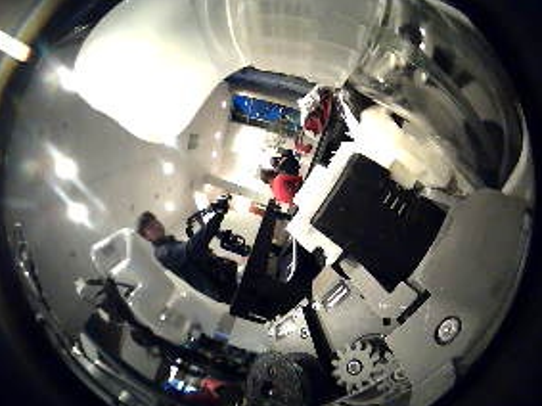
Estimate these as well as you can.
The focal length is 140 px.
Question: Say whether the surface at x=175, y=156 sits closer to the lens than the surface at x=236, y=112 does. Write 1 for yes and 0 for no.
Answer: 1

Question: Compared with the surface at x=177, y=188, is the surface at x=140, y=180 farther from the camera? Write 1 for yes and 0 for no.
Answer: 0

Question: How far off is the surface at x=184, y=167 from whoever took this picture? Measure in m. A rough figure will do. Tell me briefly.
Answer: 4.5 m, roughly.

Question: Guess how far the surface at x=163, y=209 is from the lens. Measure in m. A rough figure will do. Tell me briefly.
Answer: It's 4.0 m away.

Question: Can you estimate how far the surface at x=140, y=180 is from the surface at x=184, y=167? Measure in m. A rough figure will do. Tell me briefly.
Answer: 1.7 m or so.

